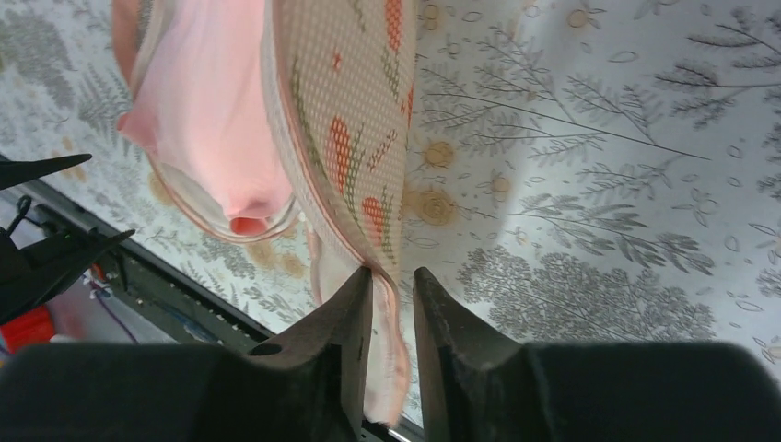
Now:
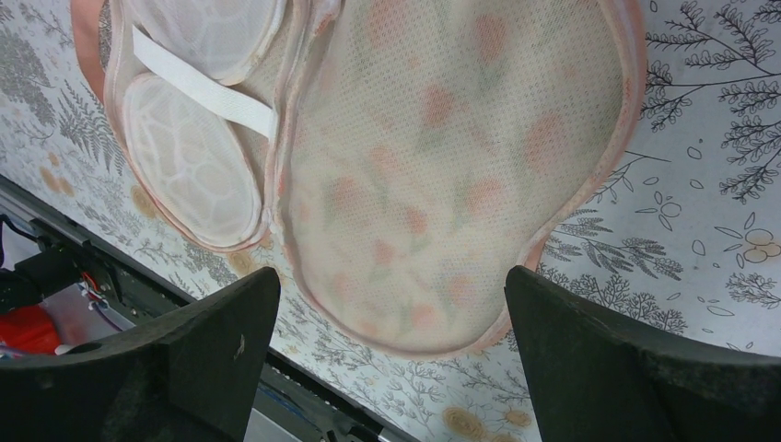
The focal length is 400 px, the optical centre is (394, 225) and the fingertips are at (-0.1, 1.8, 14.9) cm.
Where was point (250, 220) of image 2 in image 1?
[276, 209]
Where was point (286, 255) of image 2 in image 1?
[310, 246]
